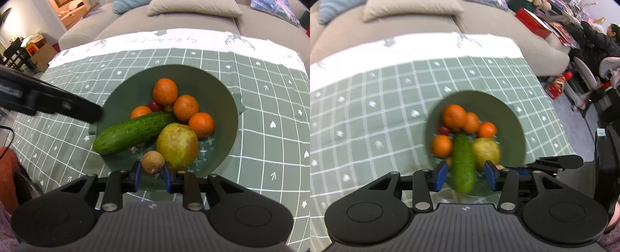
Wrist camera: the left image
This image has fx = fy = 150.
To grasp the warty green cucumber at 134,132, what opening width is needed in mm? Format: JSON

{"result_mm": 35}

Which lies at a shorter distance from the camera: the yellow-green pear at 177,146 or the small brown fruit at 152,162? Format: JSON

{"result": "small brown fruit"}

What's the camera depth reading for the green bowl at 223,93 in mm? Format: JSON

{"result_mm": 187}

